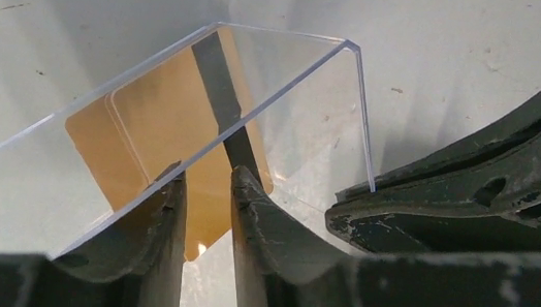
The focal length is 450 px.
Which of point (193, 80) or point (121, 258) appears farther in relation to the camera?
point (193, 80)

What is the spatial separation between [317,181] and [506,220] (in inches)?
4.72

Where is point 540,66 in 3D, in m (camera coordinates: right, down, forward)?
(0.139, -0.046, 0.247)

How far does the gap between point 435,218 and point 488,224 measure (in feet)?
0.05

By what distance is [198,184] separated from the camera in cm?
20.6

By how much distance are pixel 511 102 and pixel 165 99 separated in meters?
0.19

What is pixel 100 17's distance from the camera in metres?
0.15

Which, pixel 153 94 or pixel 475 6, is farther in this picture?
pixel 475 6

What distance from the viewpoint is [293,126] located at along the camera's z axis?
0.21 m

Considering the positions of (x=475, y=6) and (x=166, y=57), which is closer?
(x=166, y=57)

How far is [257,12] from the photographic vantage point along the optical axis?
17.3 centimetres

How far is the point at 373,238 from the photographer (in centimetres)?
17.0

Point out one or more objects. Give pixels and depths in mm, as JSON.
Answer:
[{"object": "credit cards", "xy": [158, 129], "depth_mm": 185}]

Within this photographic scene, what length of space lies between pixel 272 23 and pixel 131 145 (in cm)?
7.8

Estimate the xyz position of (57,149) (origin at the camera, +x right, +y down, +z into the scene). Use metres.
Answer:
(-0.089, -0.001, 0.176)

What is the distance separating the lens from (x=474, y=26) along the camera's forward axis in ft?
0.71

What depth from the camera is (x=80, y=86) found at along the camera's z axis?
6.47 inches

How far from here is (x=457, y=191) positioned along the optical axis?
13.1cm
